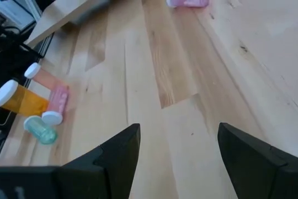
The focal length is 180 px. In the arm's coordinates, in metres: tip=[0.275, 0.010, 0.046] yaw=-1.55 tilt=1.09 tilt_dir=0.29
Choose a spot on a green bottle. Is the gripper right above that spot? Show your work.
Green bottle: pixel (40, 131)
Going straight down, the gripper lands at: (205, 158)
Gap right in the picture ≈ -0.225 m
Gap up in the picture ≈ 0.068 m
Picture right, in the arm's axes = (cos(yaw), sin(yaw)) = (cos(-1.55), sin(-1.55)) = (0.021, -1.000)
Picture up, in the arm's axes = (-sin(yaw), cos(yaw)) = (1.000, 0.021)
Move = gap right * picture right + gap up * picture up = -0.225 * (0.021, -1.000) + 0.068 * (1.000, 0.021) = (0.063, 0.226) m
New position = tip + move = (0.275, 0.010) + (0.063, 0.226) = (0.338, 0.236) m
Length of the move = sqrt(0.063^2 + 0.226^2) = 0.235 m
Lined up (within 0.02 m)? 0.235 >= 0.02, so no
